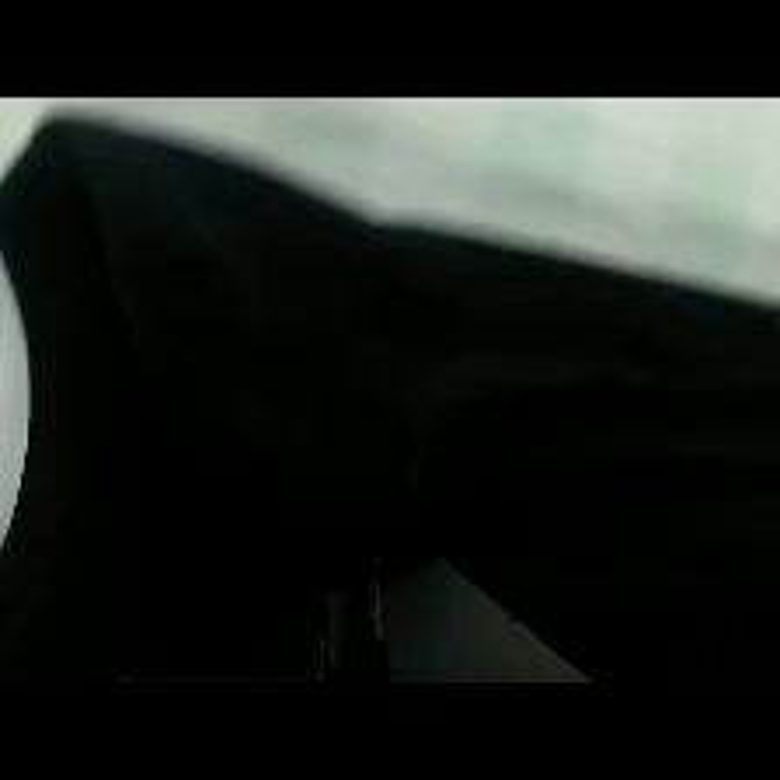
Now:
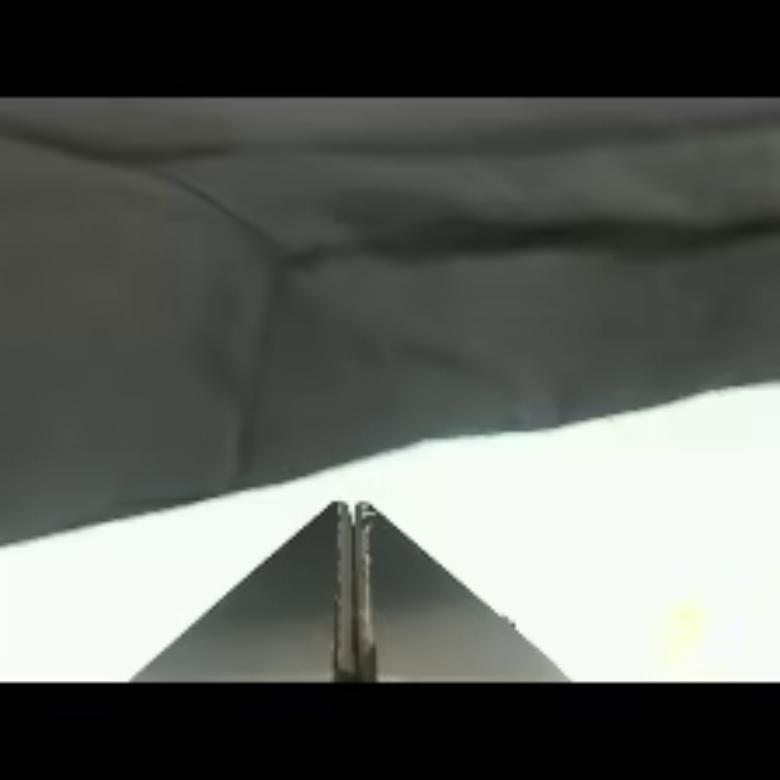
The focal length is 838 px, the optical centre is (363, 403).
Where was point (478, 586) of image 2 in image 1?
out of view
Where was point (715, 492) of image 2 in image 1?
out of view
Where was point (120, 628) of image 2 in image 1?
out of view
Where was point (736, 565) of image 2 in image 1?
out of view
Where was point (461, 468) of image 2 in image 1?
out of view
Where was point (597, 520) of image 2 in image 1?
out of view
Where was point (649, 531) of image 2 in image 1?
out of view
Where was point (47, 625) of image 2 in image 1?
out of view
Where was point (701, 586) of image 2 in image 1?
out of view
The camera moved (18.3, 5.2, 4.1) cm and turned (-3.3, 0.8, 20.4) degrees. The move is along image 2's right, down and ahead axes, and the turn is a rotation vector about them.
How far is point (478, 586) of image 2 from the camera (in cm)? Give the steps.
In image 1: out of view, so can't triangulate
Depth by eye ≈ 36.5 cm
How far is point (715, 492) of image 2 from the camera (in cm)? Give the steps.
In image 1: out of view, so can't triangulate
Depth by eye ≈ 42.5 cm
